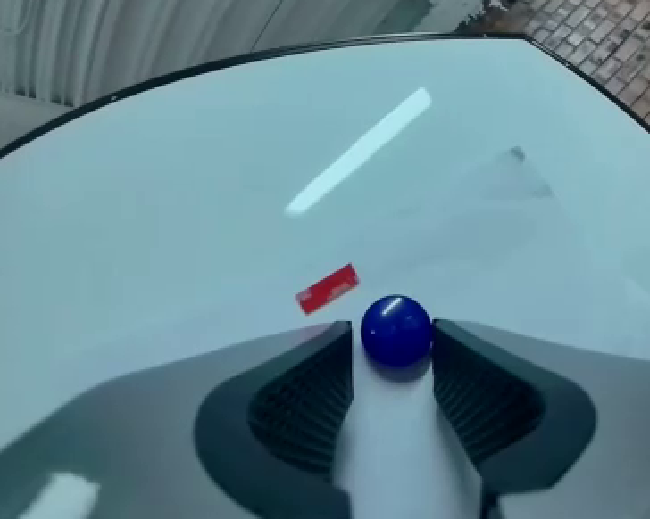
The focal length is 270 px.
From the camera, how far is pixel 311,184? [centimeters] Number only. 16.9
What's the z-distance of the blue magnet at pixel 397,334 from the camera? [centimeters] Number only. 11.0
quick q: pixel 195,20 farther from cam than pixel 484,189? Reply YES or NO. YES
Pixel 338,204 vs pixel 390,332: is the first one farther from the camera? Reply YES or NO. YES
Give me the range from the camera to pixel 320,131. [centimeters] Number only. 18.8
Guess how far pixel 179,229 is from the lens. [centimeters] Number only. 16.7
